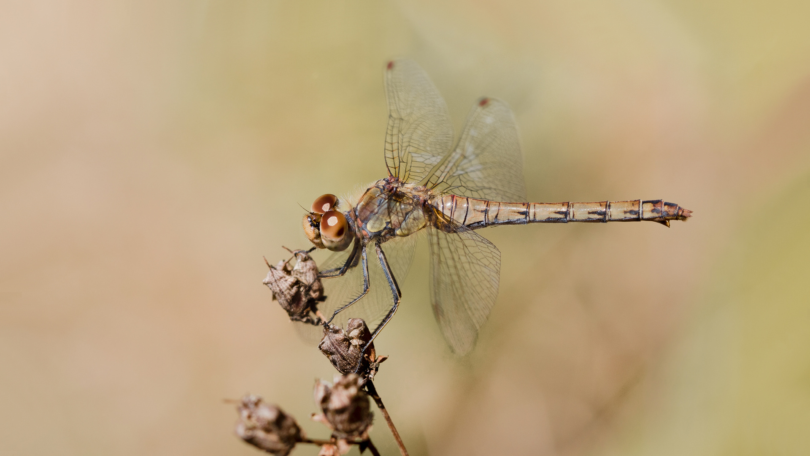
**depth from camera for the dragonfly
(in mm) Leave out the unit.**
58

